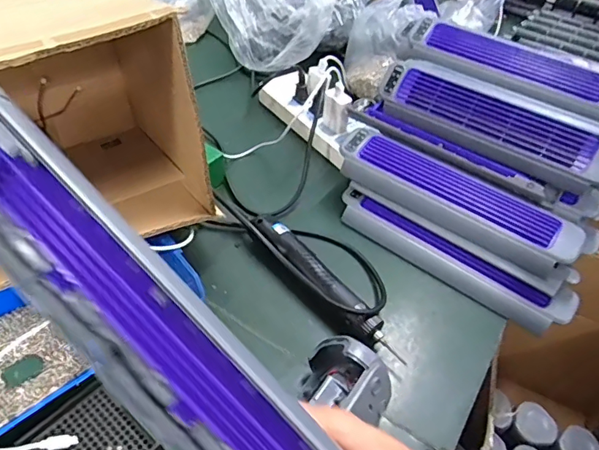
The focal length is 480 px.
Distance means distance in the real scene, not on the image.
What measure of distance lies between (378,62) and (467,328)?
1.670 feet

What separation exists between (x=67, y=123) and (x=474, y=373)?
2.002 ft

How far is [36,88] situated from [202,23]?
0.452 meters

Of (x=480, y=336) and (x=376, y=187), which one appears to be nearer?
(x=480, y=336)

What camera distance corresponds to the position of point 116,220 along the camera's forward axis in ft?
0.760

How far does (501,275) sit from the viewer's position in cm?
56.6

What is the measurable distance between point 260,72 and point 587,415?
1.262 metres

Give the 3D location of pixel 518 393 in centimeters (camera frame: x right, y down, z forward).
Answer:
(62.8, 48.3, 137.5)

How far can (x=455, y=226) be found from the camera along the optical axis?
0.581m

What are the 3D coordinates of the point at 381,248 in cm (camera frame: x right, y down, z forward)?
(10.4, 3.0, 60.7)

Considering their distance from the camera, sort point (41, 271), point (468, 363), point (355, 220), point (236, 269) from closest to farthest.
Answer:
point (41, 271), point (468, 363), point (236, 269), point (355, 220)

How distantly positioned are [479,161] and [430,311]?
199 mm

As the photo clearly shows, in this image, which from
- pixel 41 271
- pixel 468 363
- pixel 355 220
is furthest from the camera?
pixel 355 220

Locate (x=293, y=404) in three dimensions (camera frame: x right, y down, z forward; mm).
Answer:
(-3, 88, 237)

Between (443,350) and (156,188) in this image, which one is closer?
(443,350)

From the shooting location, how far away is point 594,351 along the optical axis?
3.910ft

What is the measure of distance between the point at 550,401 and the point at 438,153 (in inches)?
42.46

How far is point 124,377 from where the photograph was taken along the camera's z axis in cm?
26.5

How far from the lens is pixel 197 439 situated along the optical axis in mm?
267

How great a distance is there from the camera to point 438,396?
1.607ft

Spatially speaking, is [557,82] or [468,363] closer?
[468,363]

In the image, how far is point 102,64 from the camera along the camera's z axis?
2.140 feet

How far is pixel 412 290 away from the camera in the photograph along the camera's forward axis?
1.872 feet
